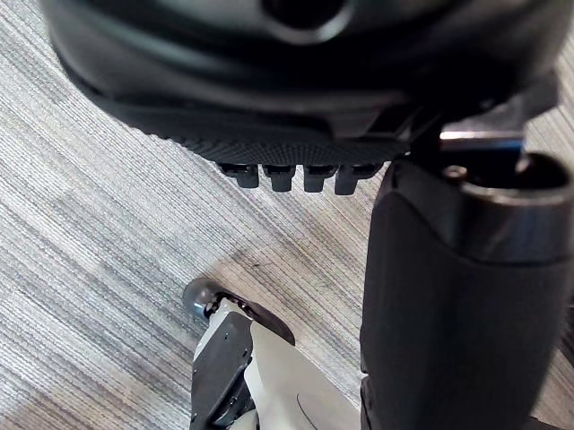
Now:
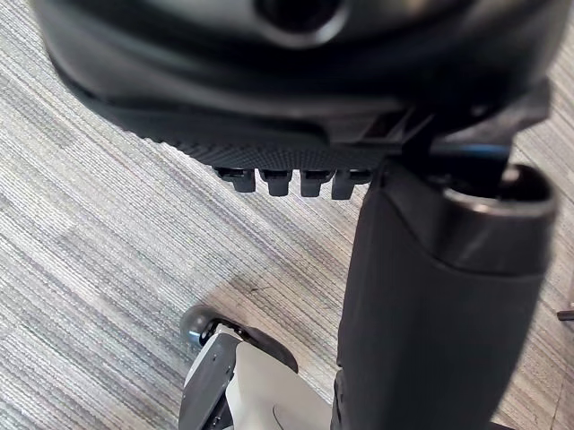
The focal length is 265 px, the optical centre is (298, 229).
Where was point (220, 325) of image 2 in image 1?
[224, 300]
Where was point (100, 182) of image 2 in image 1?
[98, 143]
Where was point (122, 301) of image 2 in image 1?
[123, 270]
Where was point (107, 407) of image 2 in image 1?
[109, 373]
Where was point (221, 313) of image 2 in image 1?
[223, 286]
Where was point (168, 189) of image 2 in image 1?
[170, 156]
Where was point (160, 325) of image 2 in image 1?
[162, 296]
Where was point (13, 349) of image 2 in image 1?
[10, 315]
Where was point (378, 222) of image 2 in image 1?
on the gripper
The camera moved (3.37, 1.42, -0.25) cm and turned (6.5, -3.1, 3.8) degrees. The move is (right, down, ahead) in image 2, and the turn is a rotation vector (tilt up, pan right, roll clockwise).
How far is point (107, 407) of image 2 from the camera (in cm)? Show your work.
Match in image 1: (109, 373)
Lens distortion: small
With the camera's turn undone = (109, 373) rotated by (-6.5, 3.1, -3.8) degrees = (128, 421)
Disparity in x = 128 - 107 = 21 px
Pixels from centre = 128 - 298 = -170 px
Depth = (focal length × move right - pixels from centre × move ahead) / disparity = (265 × 3.37 - (-170) × (-0.25)) / 21 = (893.05 - 42.5) / 21 = 850.55 / 21 = 40.5 cm
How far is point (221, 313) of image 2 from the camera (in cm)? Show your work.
Match in image 1: (223, 286)
Lens distortion: small
With the camera's turn undone = (223, 286) rotated by (-6.5, 3.1, -3.8) degrees = (241, 322)
Disparity in x = 241 - 221 = 20 px
Pixels from centre = 241 - 298 = -57 px
Depth = (focal length × move right - pixels from centre × move ahead) / disparity = (265 × 3.37 - (-57) × (-0.25)) / 20 = (893.05 - 14.25) / 20 = 878.8 / 20 = 43.9 cm
